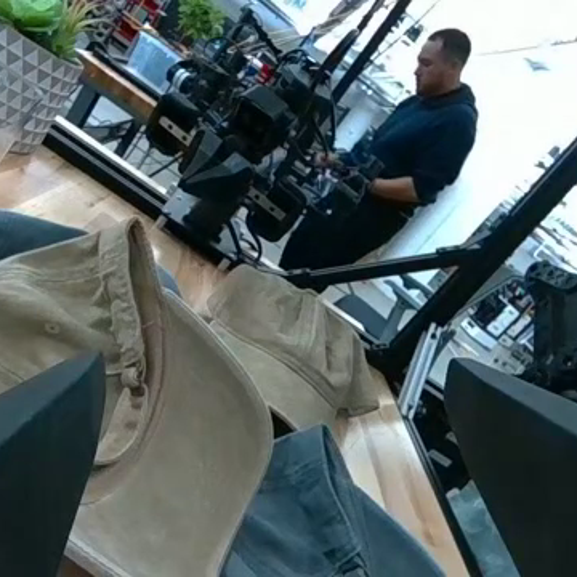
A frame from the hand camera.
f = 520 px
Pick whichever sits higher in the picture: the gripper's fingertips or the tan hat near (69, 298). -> the tan hat near (69, 298)
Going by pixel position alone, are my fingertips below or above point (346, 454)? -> above
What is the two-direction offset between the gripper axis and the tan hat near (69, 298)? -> left: 0.121 meters, down: 0.059 meters
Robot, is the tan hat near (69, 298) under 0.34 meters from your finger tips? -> yes
